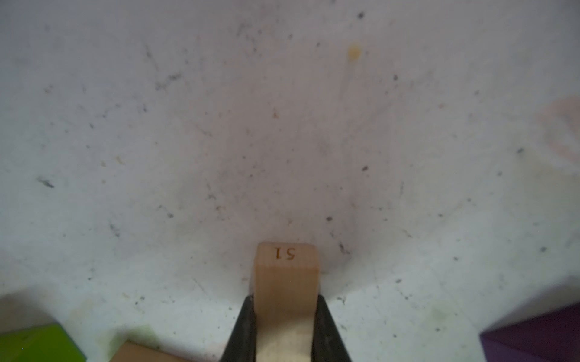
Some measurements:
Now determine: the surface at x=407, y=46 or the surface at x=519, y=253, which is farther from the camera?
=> the surface at x=519, y=253
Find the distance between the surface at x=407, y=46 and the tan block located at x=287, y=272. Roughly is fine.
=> 81 mm
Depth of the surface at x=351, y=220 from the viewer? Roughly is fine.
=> 83 mm
